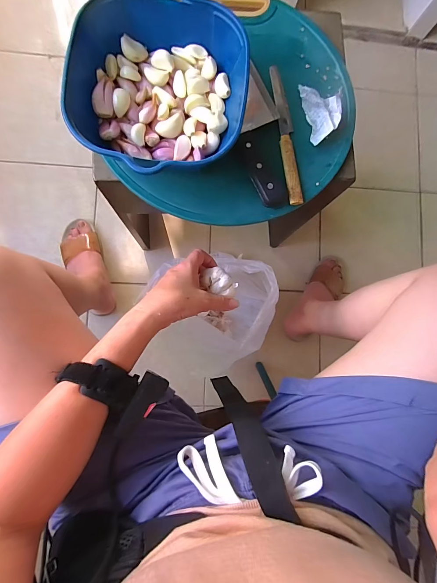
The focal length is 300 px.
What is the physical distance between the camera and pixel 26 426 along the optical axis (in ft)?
0.84

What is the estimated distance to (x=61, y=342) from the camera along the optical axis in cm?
32.3

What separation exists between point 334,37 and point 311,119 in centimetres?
14.4

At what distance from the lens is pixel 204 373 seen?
563 millimetres

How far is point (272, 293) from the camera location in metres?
0.53

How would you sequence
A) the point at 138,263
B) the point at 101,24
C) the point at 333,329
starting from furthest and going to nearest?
the point at 138,263 → the point at 333,329 → the point at 101,24

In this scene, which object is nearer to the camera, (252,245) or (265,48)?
(265,48)

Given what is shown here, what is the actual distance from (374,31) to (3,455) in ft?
4.13

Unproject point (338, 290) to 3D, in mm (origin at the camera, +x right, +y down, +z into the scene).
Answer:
(313, -2, 786)

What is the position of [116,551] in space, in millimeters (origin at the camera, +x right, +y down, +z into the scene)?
(-93, 236, 274)

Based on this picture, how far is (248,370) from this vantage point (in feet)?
2.62

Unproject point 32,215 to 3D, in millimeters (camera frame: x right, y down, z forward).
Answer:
(-465, -189, 752)

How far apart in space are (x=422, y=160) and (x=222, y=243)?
0.65 metres

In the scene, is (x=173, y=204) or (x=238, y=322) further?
(x=238, y=322)

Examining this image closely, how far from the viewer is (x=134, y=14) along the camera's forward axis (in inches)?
13.28

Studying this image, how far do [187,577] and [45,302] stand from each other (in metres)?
0.26

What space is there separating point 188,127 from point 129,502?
16.48 inches

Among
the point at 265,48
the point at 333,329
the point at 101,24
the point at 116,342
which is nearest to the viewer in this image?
the point at 116,342

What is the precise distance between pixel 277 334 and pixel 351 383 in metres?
0.41

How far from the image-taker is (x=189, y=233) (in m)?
0.79

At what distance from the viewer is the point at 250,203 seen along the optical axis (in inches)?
15.43

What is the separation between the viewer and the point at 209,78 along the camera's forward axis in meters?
0.36

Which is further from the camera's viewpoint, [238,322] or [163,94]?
[238,322]
